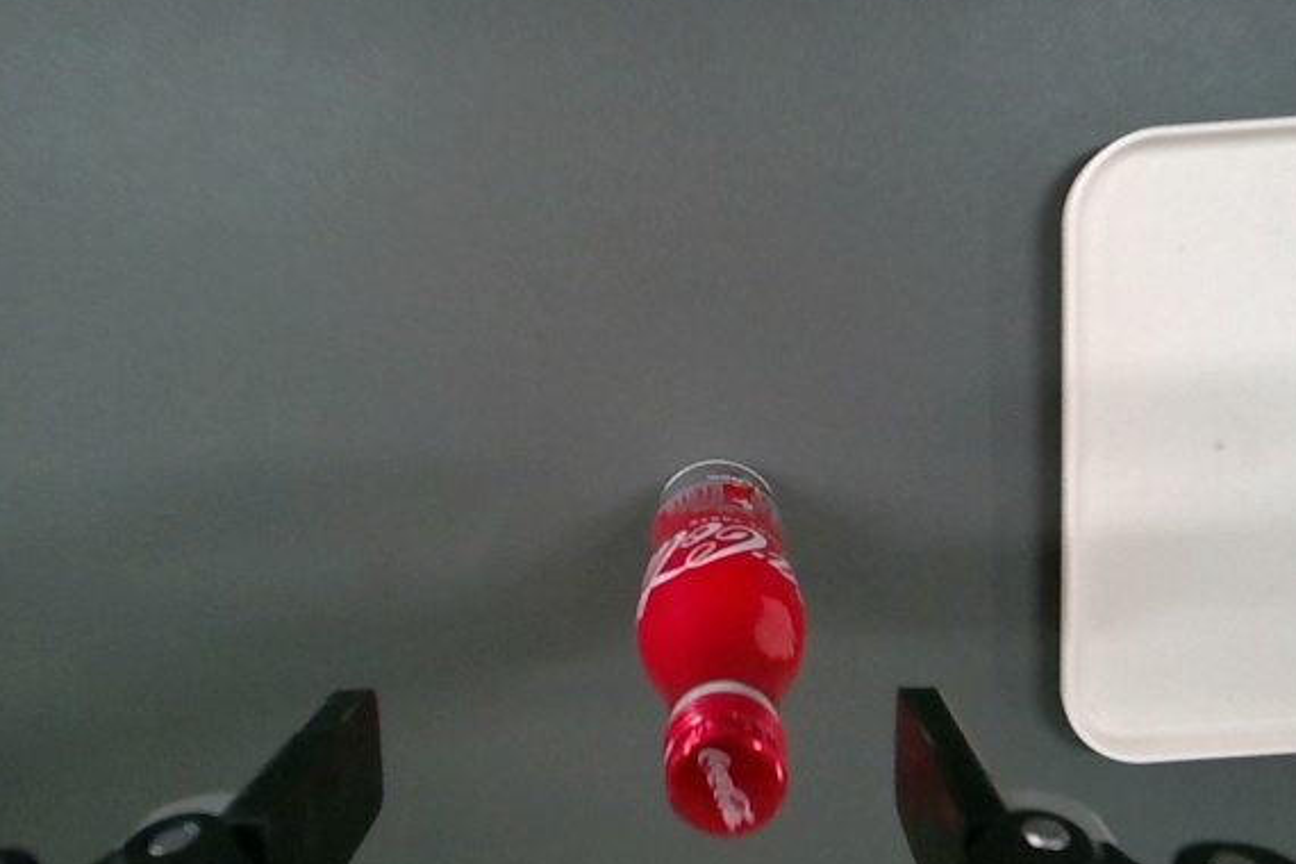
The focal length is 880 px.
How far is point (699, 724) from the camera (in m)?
0.204
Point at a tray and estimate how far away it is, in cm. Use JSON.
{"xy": [1242, 428], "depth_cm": 36.7}
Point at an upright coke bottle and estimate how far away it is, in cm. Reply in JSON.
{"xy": [712, 642], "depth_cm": 23.6}
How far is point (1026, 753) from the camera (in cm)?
39.6
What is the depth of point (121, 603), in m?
0.386
